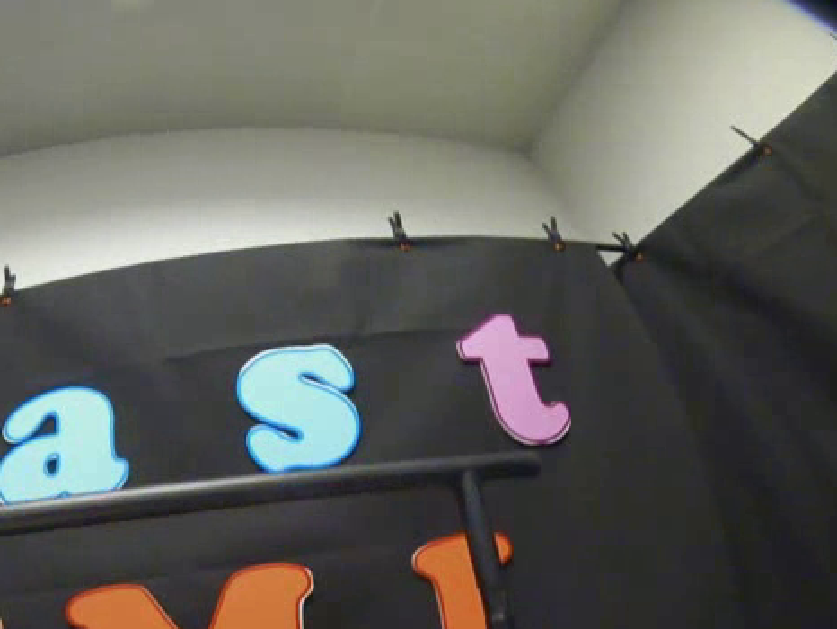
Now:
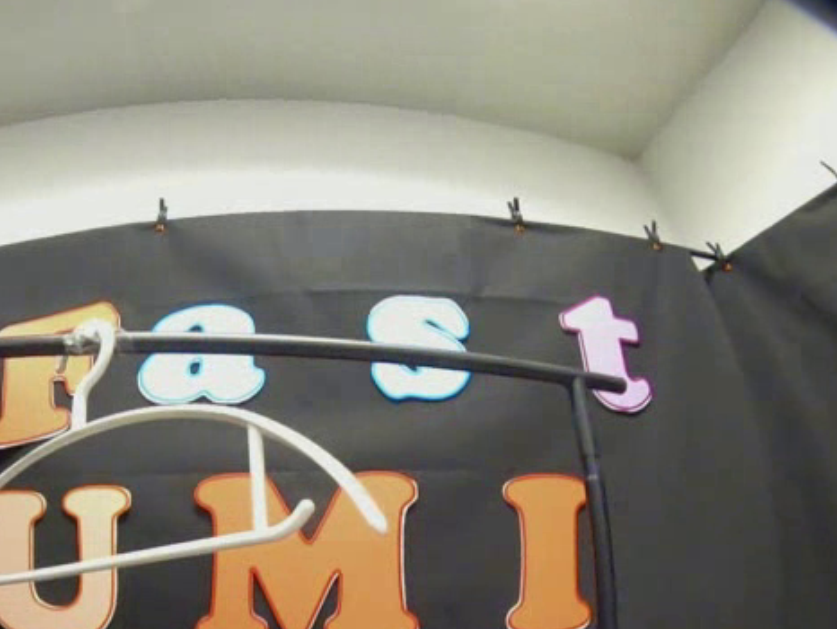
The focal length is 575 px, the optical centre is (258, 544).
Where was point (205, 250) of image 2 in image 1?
[57, 323]
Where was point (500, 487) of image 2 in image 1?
[408, 558]
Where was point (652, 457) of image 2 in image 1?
[579, 490]
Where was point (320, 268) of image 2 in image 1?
[182, 328]
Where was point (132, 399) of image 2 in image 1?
out of view
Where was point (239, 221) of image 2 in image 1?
[92, 283]
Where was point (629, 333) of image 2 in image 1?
[538, 352]
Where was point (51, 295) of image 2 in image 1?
out of view
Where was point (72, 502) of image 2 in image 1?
out of view
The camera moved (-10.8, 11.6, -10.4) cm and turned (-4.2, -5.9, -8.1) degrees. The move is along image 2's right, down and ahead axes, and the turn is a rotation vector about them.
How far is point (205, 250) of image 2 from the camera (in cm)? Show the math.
Match in image 1: (57, 323)
Lens distortion: too large to triangulate
Depth ≈ 109.8 cm
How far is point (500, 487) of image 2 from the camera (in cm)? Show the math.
Match in image 1: (408, 558)
Lens distortion: too large to triangulate
Depth ≈ 96.8 cm
